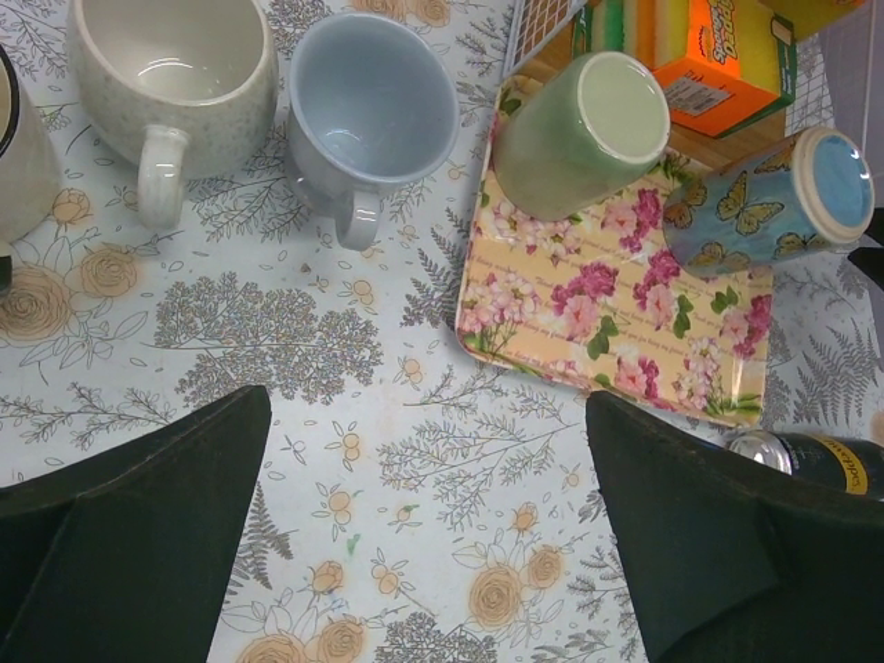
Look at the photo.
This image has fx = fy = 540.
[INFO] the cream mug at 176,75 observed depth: 12.3 inches
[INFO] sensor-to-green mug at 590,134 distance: 12.3 inches
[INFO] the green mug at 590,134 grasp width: 3.1 inches
